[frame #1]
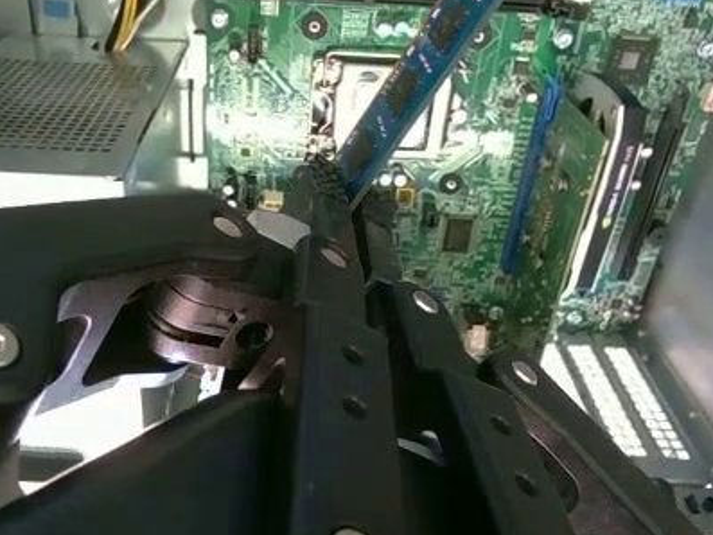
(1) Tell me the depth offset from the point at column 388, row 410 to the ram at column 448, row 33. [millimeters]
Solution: 73
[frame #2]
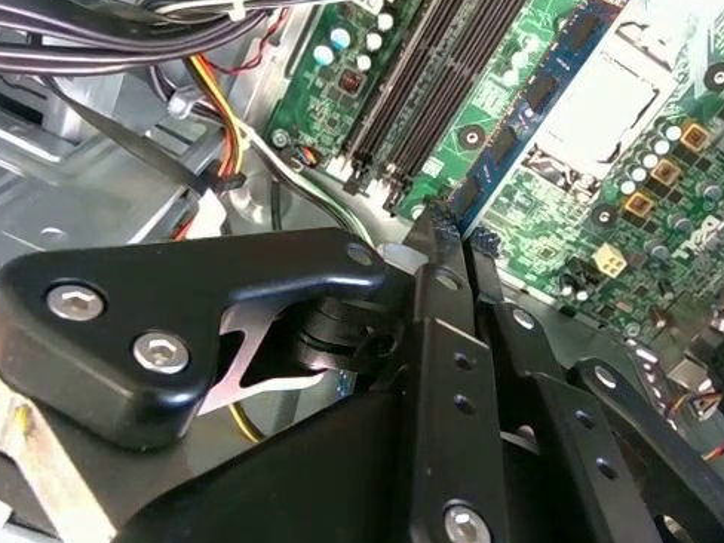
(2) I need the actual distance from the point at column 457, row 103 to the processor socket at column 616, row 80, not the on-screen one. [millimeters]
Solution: 66
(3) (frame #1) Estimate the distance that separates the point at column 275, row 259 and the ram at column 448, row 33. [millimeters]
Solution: 71
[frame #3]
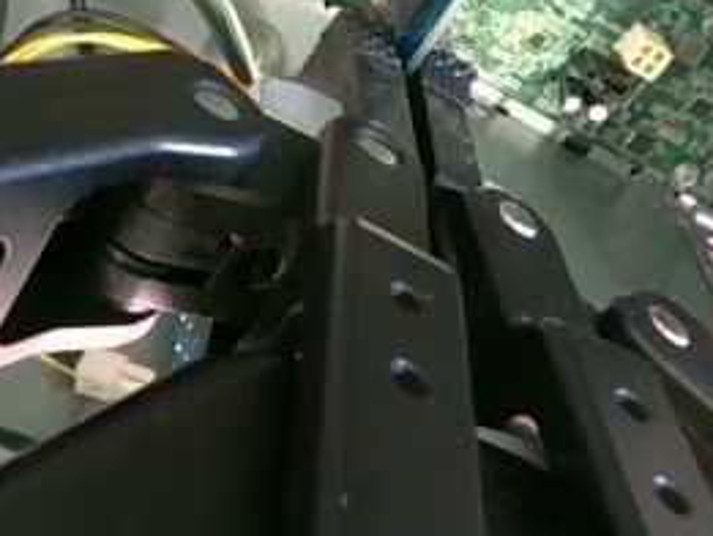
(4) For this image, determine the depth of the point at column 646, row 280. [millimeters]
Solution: 312
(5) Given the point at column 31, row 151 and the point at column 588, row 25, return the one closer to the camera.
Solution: point at column 31, row 151
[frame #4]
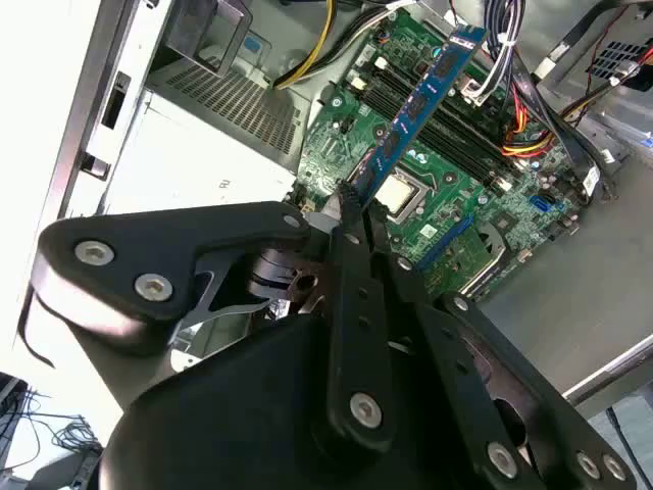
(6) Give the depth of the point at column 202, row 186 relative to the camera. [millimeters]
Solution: 207
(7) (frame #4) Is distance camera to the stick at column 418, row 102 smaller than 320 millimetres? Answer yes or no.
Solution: Yes.
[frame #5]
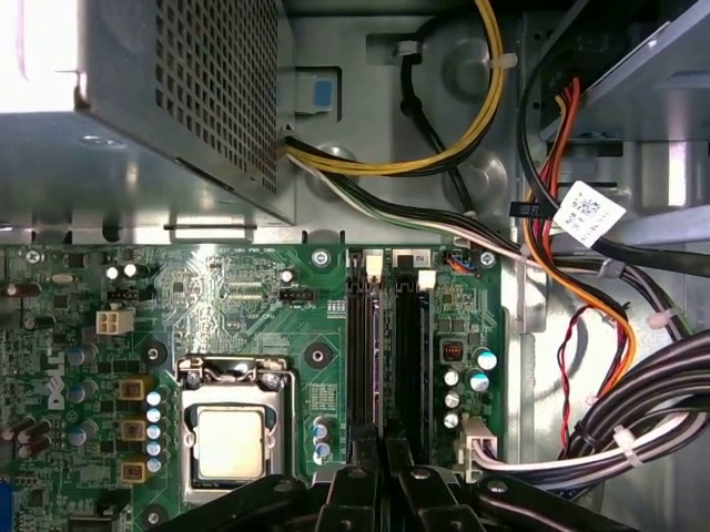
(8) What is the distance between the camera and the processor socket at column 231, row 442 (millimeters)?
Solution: 190
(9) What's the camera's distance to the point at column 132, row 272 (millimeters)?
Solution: 187
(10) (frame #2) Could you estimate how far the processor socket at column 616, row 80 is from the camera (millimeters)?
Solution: 236
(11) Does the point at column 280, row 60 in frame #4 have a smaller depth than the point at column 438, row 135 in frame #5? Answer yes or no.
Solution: No.
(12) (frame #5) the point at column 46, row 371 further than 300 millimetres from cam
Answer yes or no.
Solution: No.
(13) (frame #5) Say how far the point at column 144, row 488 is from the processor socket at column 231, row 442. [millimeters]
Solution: 49
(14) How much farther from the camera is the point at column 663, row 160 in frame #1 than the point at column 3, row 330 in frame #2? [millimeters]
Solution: 292
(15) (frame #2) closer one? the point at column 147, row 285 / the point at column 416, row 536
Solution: point at column 416, row 536
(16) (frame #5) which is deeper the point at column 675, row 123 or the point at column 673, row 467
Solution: point at column 673, row 467
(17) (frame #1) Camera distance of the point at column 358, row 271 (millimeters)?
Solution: 127
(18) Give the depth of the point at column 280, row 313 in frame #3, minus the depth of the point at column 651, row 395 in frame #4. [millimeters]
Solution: -381
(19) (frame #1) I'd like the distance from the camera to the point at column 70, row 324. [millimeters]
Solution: 89
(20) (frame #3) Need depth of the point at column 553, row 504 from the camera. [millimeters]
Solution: 90
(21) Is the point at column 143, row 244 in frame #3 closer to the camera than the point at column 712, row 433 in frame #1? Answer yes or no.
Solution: Yes.
